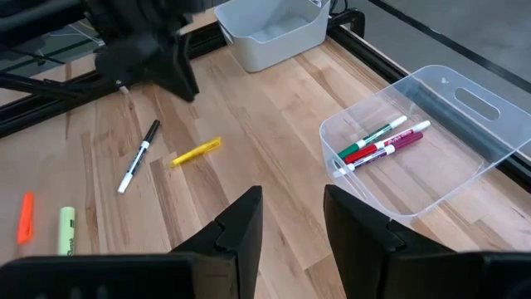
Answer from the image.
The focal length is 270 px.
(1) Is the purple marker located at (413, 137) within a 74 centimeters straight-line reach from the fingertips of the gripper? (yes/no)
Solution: Yes
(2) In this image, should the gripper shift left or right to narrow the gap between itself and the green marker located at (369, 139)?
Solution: right
